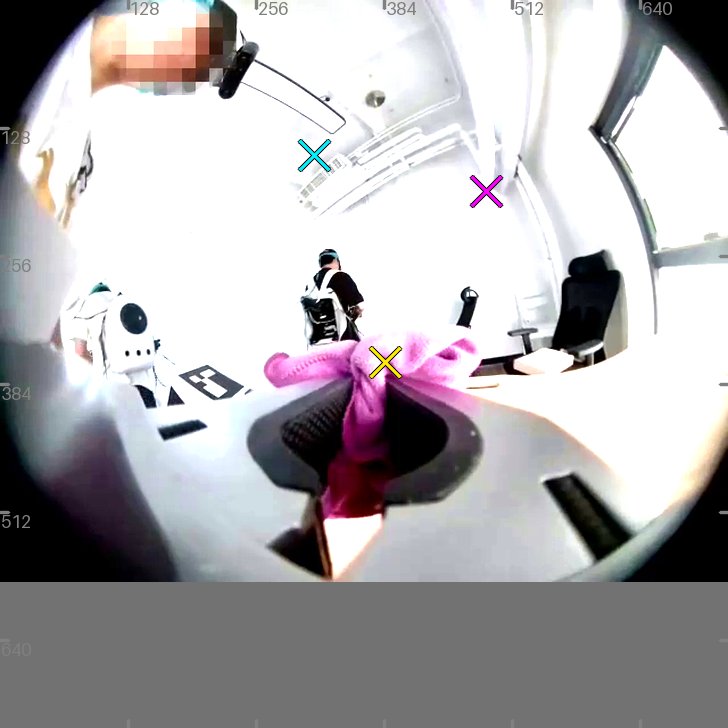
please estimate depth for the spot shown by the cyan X 2.00 m
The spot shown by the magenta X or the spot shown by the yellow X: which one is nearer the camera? the spot shown by the yellow X
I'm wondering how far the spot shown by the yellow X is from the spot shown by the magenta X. 2.23 m
